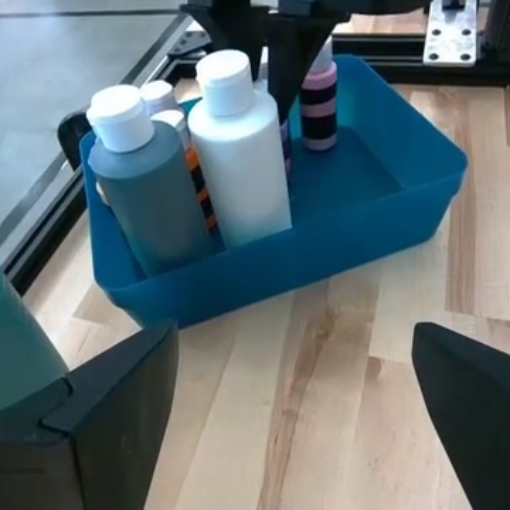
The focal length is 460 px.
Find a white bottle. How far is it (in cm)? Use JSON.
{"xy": [233, 118], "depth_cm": 23.8}
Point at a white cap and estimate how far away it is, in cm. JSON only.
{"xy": [116, 114], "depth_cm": 21.4}
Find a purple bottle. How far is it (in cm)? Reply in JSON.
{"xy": [318, 89], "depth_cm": 38.0}
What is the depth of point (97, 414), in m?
0.07
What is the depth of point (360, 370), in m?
0.29
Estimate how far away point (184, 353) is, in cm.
31.3
